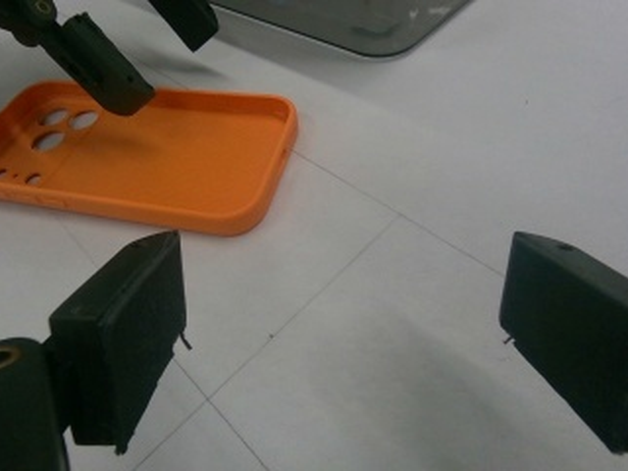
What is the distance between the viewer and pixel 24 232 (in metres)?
0.179

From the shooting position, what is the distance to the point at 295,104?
0.687 ft

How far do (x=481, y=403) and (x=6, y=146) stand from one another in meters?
0.239

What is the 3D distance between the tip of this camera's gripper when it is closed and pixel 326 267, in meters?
0.039

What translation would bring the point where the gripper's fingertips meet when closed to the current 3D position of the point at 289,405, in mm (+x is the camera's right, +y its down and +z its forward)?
(-13, 43, 12)

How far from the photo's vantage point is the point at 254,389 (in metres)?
0.128

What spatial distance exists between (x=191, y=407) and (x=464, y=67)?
0.193 metres

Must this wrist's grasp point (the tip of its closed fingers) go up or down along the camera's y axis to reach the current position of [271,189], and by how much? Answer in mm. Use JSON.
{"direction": "up", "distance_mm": 25}

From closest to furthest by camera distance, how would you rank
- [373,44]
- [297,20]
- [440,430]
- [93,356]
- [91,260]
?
[93,356] → [440,430] → [91,260] → [373,44] → [297,20]

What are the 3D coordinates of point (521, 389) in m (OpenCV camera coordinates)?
(0.058, 0.043, 0.121)

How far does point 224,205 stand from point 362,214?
55 millimetres

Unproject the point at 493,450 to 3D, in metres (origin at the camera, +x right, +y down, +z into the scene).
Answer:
(0.047, 0.056, 0.112)

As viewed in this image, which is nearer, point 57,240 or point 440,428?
point 440,428

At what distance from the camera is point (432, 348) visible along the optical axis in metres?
0.130

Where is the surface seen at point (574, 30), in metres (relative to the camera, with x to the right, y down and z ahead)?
(0.133, -0.105, 0.220)

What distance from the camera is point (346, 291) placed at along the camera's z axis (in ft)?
0.476

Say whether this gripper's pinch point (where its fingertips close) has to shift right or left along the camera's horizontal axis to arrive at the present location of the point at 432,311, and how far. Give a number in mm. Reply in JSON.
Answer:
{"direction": "right", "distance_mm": 32}

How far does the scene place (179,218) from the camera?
164 mm

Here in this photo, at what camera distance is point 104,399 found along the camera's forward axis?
0.062m

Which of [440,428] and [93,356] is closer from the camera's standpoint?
[93,356]

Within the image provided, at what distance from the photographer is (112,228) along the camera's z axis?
174mm

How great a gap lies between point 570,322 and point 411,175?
105 millimetres

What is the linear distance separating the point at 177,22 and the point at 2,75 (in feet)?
0.433

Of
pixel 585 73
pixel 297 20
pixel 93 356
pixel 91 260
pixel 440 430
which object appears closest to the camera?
pixel 93 356

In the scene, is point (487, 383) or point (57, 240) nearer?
point (487, 383)

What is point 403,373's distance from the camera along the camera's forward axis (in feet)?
0.415

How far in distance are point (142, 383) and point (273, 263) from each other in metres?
0.086
